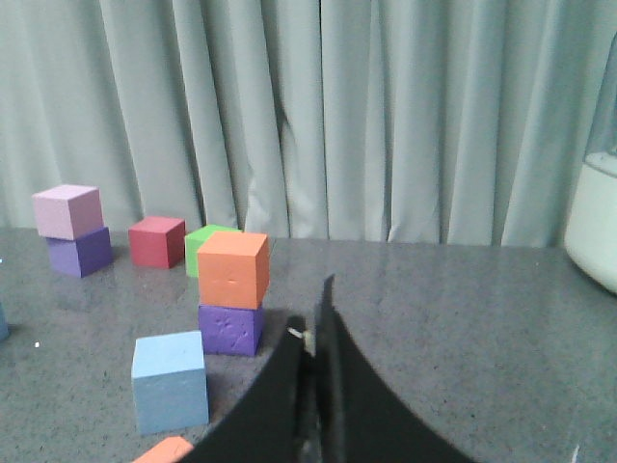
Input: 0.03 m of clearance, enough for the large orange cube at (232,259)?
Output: Nope
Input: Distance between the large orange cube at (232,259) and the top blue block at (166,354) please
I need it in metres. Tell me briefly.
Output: Best guess: 0.107 m.
